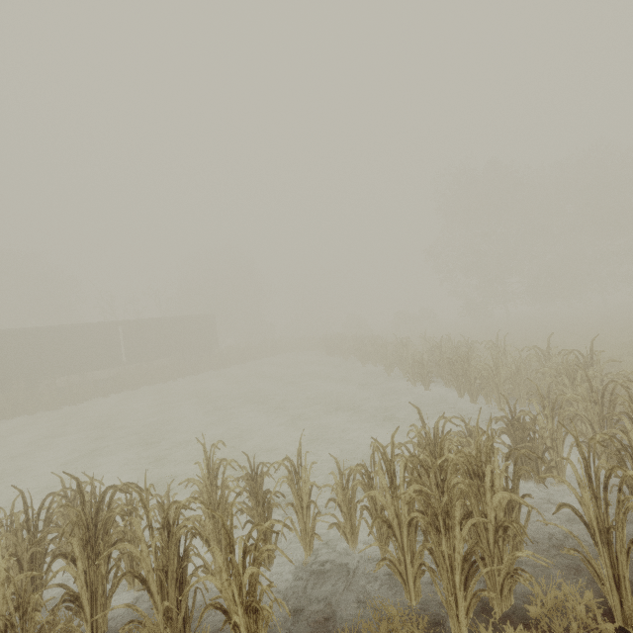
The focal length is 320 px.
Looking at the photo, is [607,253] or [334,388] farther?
[607,253]

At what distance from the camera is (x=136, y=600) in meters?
4.40

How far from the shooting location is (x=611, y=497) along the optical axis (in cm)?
516

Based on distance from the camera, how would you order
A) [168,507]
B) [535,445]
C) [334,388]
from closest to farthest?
[168,507] < [535,445] < [334,388]

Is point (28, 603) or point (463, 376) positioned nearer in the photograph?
point (28, 603)

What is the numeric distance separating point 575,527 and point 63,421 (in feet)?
76.2

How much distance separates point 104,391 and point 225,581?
24432 millimetres

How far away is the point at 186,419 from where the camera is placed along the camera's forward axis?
50.1 ft

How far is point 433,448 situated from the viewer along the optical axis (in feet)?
14.8

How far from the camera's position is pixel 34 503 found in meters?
8.29

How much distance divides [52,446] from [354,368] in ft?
52.5

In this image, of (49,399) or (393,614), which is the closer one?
(393,614)

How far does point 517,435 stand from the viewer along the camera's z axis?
19.4 feet

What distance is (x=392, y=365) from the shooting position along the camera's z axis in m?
17.6

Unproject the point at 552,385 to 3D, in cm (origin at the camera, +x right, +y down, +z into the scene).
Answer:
(699, 204, 938)

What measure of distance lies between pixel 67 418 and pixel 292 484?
20782 mm

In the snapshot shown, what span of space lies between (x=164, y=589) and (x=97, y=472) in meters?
8.75

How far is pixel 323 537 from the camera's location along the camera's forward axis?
529cm

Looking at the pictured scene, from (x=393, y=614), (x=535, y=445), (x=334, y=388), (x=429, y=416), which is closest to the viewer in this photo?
(x=393, y=614)

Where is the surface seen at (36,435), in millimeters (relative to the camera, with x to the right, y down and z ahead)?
(-14217, 6043, 16047)
